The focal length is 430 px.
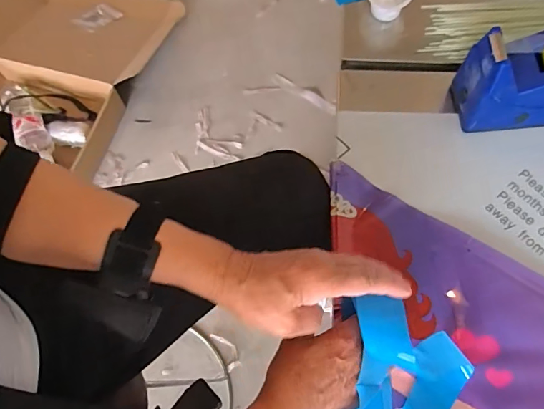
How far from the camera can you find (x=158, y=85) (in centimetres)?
108.0

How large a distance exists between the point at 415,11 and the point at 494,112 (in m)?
0.181

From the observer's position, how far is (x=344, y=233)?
437 millimetres

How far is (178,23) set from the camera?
1128 millimetres

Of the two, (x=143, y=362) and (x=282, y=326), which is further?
(x=143, y=362)

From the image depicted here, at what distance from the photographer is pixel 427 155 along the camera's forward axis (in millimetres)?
467

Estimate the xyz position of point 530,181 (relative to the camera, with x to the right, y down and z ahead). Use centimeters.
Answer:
(28.0, -2.4, 44.1)

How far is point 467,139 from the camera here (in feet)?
1.532

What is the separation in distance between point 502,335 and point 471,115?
228 millimetres

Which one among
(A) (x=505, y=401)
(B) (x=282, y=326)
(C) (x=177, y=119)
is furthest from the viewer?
(C) (x=177, y=119)

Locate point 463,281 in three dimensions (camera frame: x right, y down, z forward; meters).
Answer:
(0.190, 0.076, 0.404)

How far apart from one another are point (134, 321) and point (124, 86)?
0.797m

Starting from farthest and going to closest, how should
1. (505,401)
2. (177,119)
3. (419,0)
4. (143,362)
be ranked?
1. (177,119)
2. (419,0)
3. (143,362)
4. (505,401)

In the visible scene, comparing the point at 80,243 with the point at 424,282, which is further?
the point at 424,282

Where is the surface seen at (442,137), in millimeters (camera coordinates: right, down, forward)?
(192, -75, 473)

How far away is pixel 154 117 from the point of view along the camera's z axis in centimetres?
104.5

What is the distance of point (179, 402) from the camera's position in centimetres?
33.7

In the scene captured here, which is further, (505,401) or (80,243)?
(505,401)

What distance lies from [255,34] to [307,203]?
0.797 meters

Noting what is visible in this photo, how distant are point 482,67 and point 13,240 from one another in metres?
0.431

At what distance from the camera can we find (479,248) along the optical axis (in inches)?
16.26

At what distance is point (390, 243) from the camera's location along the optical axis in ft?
1.425

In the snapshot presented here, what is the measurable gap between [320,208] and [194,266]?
169 millimetres
